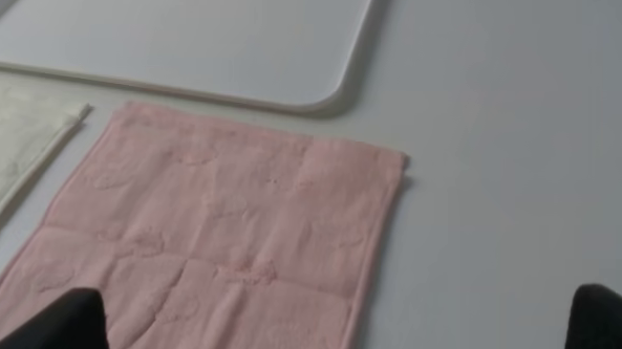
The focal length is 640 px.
Counting only the direction the gripper points, the pink towel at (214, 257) is ahead of the jaw tips by 26.4 cm.
The lateral shift required before the jaws line up with the pink towel is 6.2 cm to the left.
